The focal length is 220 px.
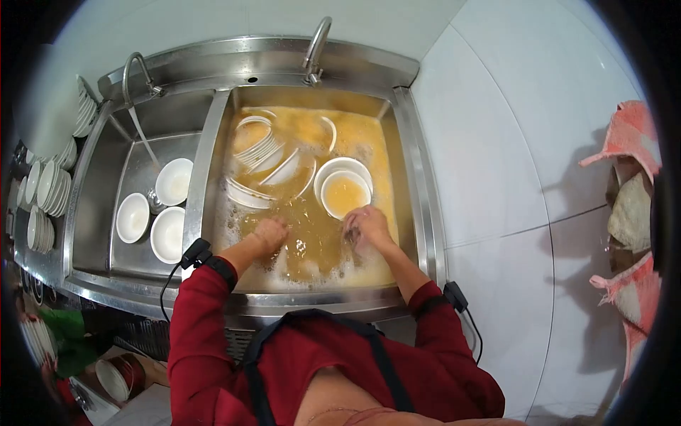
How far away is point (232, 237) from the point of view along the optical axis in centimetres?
52.5

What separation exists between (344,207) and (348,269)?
0.17m

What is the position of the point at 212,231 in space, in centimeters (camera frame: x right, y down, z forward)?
(-30.5, 2.5, 48.2)

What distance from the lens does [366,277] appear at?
1.895 feet

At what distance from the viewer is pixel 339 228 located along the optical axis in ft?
1.96

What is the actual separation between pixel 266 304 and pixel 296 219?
0.25m

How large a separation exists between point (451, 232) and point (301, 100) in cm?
62.4

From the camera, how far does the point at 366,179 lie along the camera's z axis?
63.1 cm

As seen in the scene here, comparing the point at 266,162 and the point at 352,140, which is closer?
the point at 266,162

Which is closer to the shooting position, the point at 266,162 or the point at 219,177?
the point at 219,177

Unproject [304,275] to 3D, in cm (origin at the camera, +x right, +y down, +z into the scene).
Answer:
(-7.9, 14.0, 55.1)

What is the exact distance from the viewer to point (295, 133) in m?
0.62

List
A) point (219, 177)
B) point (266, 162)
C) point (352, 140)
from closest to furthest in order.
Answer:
point (219, 177) < point (266, 162) < point (352, 140)

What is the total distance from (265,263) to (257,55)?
2.270 ft

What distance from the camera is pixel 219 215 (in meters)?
0.52

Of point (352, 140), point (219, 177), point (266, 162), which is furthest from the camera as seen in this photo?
point (352, 140)

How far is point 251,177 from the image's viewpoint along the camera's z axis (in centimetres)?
57.8

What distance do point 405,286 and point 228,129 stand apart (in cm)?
64.7

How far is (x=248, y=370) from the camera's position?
0.692ft

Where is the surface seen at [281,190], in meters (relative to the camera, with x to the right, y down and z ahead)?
(-0.149, -0.086, 0.586)

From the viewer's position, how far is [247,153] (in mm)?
579

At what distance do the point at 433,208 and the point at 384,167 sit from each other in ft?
0.72
